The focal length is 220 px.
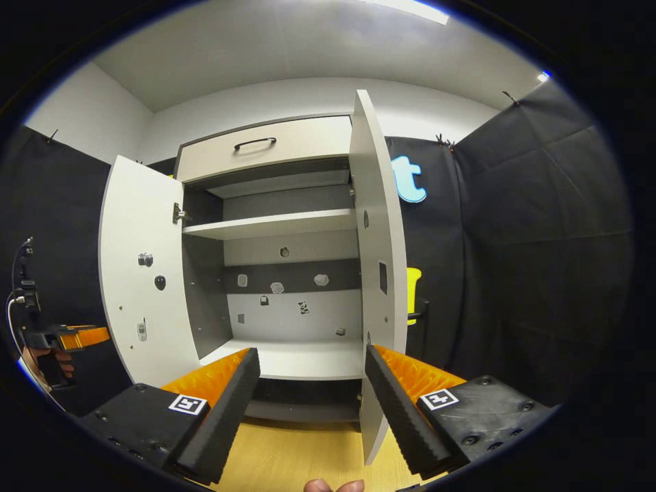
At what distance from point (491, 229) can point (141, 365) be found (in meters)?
1.323

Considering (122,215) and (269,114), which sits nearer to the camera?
(122,215)

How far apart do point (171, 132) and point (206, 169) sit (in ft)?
4.637

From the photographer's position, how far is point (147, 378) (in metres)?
0.268

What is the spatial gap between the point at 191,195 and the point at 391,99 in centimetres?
147.6

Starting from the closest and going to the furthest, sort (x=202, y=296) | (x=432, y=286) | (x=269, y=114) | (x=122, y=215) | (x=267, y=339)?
(x=122, y=215) → (x=202, y=296) → (x=267, y=339) → (x=432, y=286) → (x=269, y=114)

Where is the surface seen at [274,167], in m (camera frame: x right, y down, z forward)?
(-0.138, -0.237, 0.537)

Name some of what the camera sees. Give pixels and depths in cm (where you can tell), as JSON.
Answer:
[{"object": "black handle", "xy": [255, 143], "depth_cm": 51.1}, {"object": "floor", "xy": [294, 452]}]

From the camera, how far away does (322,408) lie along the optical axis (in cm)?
55.8

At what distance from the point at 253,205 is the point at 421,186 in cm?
82.0

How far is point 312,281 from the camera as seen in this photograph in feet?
2.636

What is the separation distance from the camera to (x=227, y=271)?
795mm

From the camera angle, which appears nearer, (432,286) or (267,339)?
(267,339)

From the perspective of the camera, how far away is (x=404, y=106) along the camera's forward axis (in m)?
1.165

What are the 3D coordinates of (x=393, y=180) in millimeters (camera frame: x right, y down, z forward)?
(74, -82, 225)

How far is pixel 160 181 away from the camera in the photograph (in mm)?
408

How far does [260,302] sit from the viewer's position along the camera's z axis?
2.594 feet

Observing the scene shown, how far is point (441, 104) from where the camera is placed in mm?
1194
